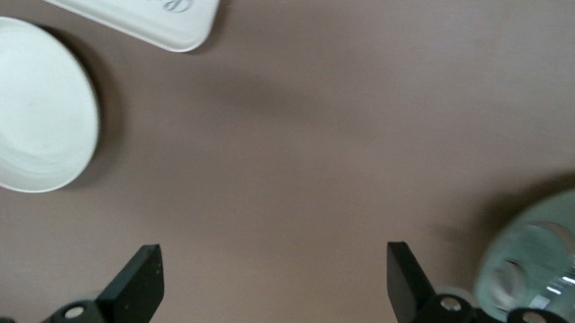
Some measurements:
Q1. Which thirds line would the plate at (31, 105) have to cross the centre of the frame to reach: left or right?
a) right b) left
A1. a)

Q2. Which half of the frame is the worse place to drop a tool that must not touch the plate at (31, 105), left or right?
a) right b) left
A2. b)

